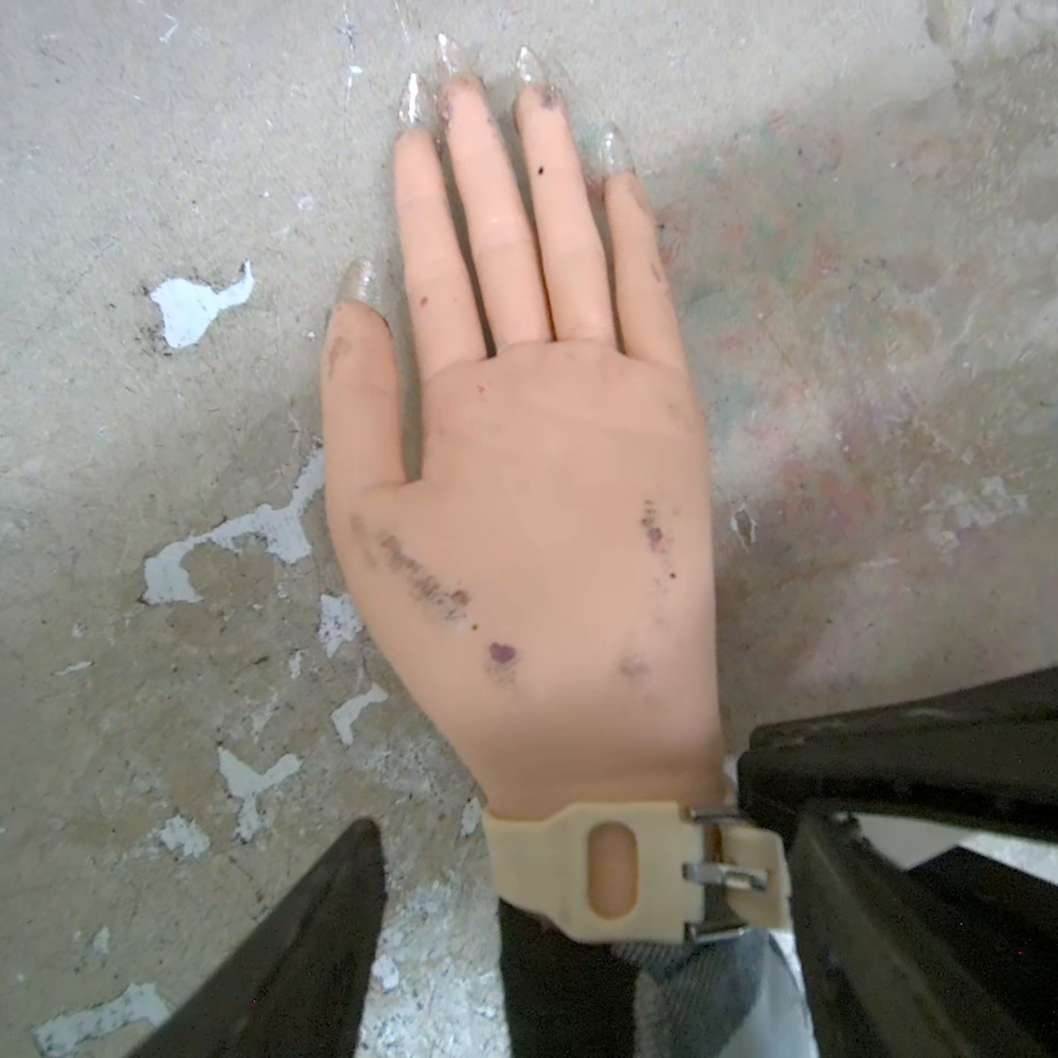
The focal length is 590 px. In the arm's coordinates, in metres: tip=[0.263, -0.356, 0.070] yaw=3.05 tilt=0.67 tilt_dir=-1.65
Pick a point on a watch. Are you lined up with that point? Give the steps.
Watch: pixel (541, 871)
Spot straight below the gripper: (594, 836)
Error right in the picture ≈ -0.010 m
Error up in the picture ≈ -0.006 m
Picture right, in the arm's axes = (cos(yaw), sin(yaw)) = (cos(3.05), sin(3.05)) = (-0.996, 0.091)
Picture up, in the arm's axes = (-sin(yaw), cos(yaw)) = (-0.091, -0.996)
Move = error right × picture right + error up × picture up = -0.010 × (-0.996, 0.091) + (-0.006) × (-0.091, -0.996) = (0.011, 0.005) m
Goal = tip + move = (0.263, -0.356) + (0.011, 0.005) = (0.274, -0.351) m
Distance to move = √(0.011² + 0.005²) = 0.012 m
Lined up (within 0.02 m)? 0.012 < 0.02, so yes
